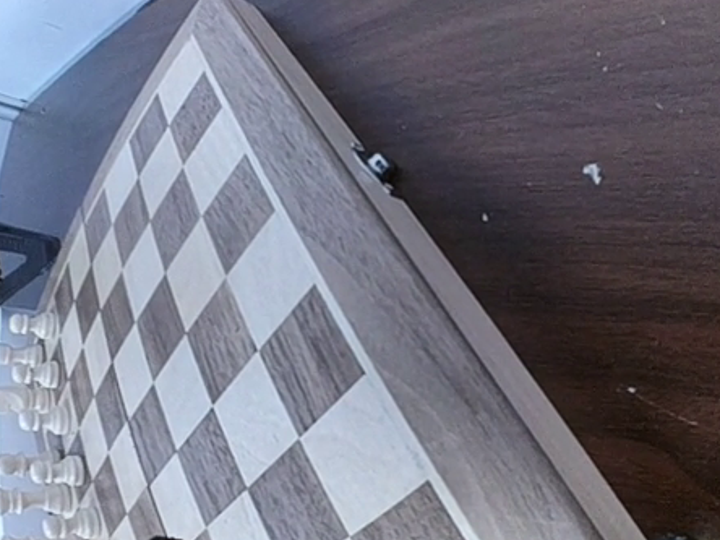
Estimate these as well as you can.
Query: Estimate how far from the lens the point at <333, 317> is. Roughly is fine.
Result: Approx. 14cm
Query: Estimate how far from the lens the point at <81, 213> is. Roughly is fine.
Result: Approx. 29cm
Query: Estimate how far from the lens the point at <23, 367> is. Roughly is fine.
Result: Approx. 28cm
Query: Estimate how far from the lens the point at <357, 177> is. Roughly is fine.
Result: Approx. 15cm
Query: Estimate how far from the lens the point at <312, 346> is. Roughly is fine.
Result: Approx. 15cm
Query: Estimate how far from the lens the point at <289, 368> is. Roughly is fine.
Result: Approx. 15cm
